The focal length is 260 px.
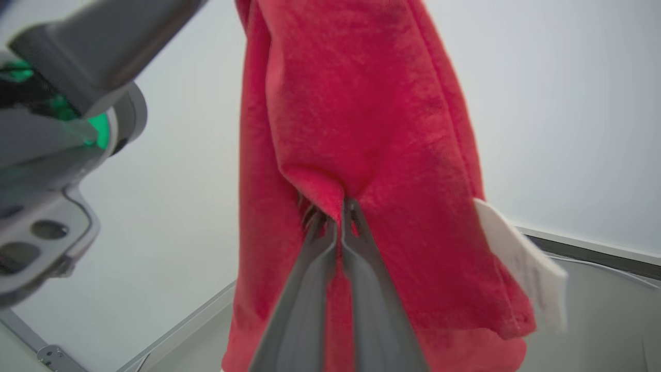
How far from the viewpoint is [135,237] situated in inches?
22.23

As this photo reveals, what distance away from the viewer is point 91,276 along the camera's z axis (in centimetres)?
49.6

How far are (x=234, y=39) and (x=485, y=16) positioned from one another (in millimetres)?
607

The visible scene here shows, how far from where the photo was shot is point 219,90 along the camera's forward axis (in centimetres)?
63.7

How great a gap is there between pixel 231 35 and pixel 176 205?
1.469 feet

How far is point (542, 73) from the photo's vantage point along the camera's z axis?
542 mm

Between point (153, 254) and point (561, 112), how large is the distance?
100.3 cm

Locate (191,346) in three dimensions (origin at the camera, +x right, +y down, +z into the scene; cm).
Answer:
(-37.4, 43.5, 66.4)

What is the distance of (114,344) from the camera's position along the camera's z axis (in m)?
0.545

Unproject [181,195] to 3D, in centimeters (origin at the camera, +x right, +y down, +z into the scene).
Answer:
(-36.8, 2.4, 61.9)

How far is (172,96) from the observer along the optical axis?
56.4 cm

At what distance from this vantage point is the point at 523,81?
1.870 feet

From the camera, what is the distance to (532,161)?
2.058ft

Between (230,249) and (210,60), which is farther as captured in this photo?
(230,249)

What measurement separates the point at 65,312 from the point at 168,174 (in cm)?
33.2

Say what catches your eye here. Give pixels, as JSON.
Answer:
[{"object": "red jersey", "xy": [361, 113]}]
